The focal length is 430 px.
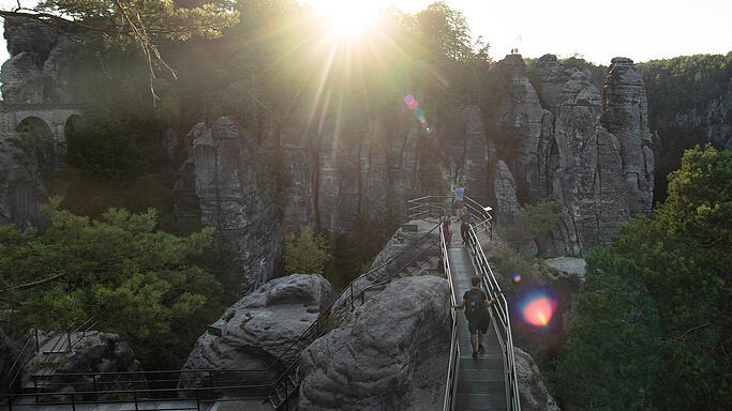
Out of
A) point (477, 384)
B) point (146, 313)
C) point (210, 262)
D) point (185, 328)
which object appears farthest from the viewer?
point (210, 262)

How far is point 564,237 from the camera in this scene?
2807 centimetres

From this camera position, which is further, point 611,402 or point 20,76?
point 20,76

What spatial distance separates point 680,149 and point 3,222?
9753cm

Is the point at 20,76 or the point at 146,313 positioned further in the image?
the point at 20,76

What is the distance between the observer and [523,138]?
29.6 metres

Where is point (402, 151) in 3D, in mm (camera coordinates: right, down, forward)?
(2465, -3778, 29814)

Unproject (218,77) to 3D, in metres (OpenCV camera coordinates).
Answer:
(-10.12, -8.77, 28.83)

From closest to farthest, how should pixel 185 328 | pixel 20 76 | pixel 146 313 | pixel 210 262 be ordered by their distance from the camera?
pixel 146 313 < pixel 185 328 < pixel 210 262 < pixel 20 76

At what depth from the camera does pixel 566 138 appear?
28.7 meters

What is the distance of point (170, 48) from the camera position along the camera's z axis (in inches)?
1209

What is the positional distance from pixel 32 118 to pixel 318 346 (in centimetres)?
2737

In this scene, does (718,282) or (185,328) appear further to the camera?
(185,328)

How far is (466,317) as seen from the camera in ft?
30.4

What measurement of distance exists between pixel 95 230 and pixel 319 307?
6.91 meters

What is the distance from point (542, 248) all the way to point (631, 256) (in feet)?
51.3

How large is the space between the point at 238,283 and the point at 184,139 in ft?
33.5

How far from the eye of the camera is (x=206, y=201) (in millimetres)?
25940

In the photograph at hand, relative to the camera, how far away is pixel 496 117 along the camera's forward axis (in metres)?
30.1

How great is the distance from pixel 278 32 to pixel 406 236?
2062 centimetres

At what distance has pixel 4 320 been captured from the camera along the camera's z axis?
1034 centimetres

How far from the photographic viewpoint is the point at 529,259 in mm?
18619

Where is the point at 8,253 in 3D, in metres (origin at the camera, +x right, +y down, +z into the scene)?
(-8.94, 1.17, 10.61)
